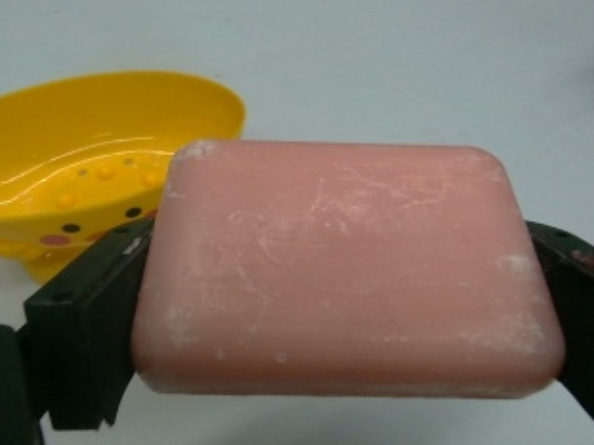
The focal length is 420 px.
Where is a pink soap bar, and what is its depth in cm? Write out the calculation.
Position in the image: (344, 281)
Edges: (147, 266), (540, 272)
Span in the image = √((540 − 147)² + (272 − 266)²) = 393 px
Actual span ≈ 7.2 cm
Depth = focal length × actual span / span in the image = 420 × 7.2 / 393 = 7.7 cm
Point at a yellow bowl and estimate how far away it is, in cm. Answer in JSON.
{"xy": [37, 170], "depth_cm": 18.2}
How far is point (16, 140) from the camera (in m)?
0.175
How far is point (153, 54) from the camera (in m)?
0.285
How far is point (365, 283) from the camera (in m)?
0.073
